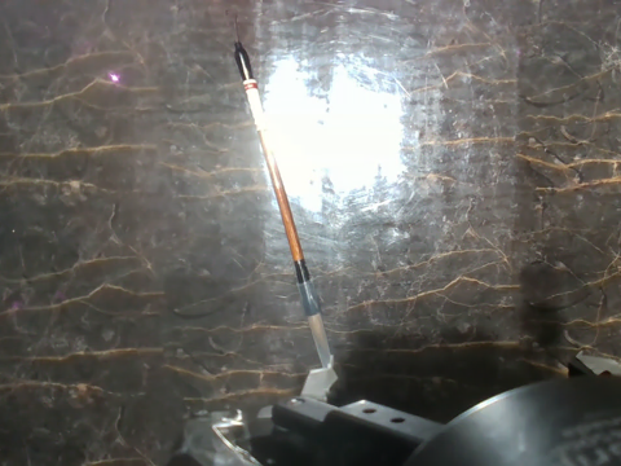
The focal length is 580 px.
What is the true 3D distance from pixel x=100, y=56 to pixel x=98, y=38, in mm? Use a full sentence. From pixel x=100, y=56 to pixel x=98, y=38 it is 13 millimeters.
Distance of pixel x=136, y=62 from camera < 960 millimeters? Yep.
In this picture, how far from the camera is pixel x=431, y=143, in mm? Use a full sentence. Measured from the camera, pixel x=431, y=143 is 417 millimeters away.
Estimate, in the real 3D scene, the distance from pixel x=431, y=143 to pixel x=115, y=184. I need it in mm. Use a full sentence. The vector from pixel x=431, y=143 to pixel x=115, y=184 has a length of 230 millimeters.
